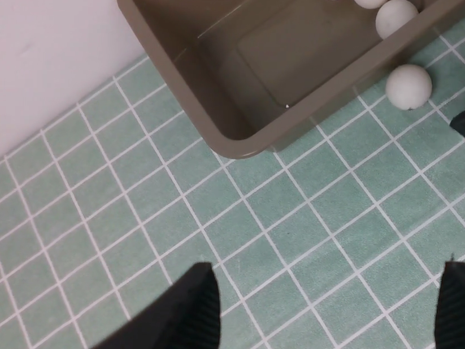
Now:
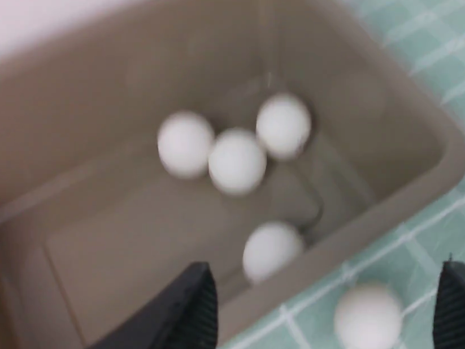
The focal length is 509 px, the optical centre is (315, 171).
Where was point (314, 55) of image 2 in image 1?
out of view
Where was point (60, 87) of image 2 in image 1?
out of view
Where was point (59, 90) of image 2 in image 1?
out of view
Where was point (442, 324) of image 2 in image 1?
on the gripper
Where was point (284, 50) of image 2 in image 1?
out of view
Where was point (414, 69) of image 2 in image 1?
out of view
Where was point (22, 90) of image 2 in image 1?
out of view
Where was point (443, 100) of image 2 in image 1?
out of view
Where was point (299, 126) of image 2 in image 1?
out of view
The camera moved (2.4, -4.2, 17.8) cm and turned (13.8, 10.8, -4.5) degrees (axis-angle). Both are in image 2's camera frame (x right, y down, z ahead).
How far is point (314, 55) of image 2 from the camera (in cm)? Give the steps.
Match in image 1: out of view, so can't triangulate
Estimated depth ≈ 36.5 cm
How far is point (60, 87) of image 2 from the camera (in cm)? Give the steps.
Match in image 1: out of view, so can't triangulate
Estimated depth ≈ 32.7 cm
